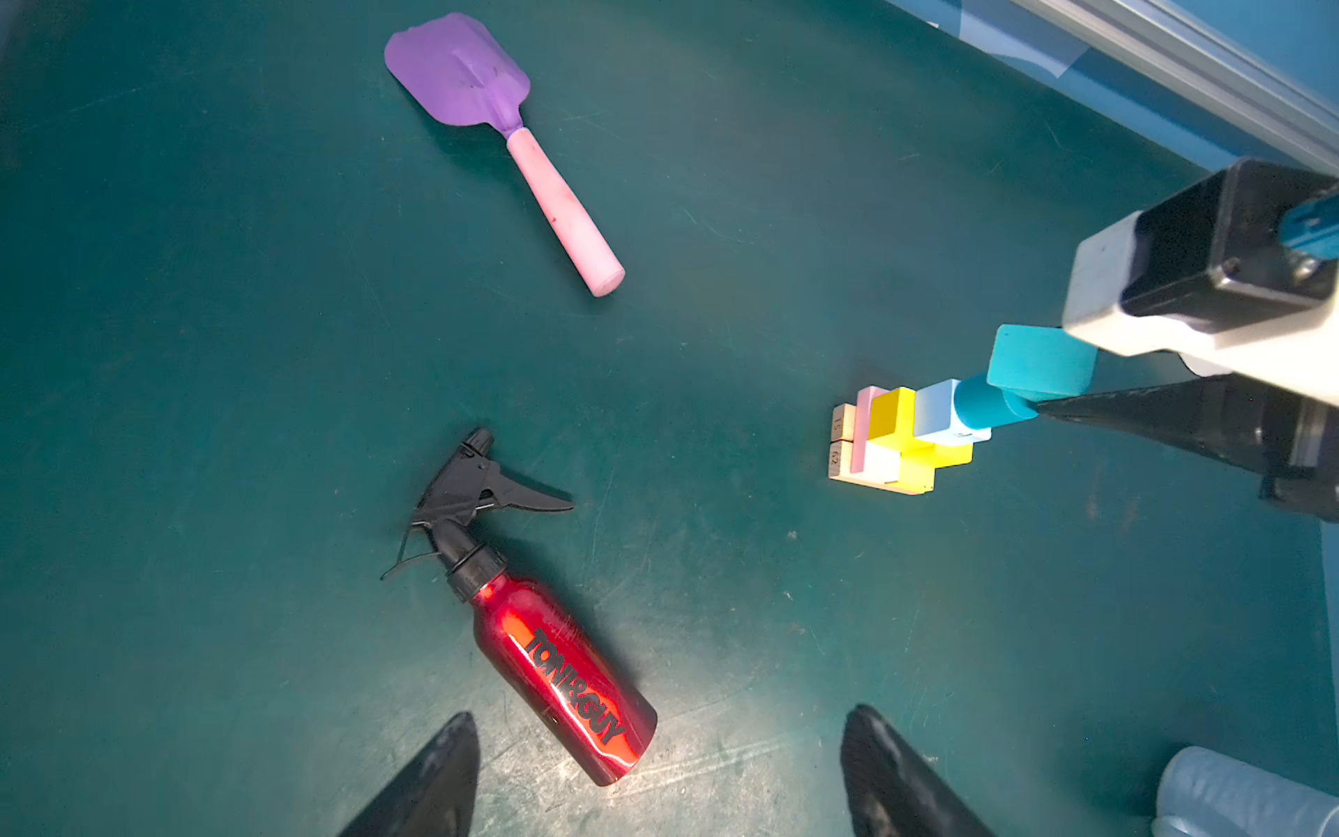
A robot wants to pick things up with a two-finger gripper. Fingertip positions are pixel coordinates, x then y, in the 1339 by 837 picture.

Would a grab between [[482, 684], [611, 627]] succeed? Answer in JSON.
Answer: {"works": true}

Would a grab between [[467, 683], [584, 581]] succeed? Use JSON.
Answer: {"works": true}

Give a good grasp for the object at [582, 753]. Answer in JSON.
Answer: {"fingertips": [[459, 647], [567, 573]]}

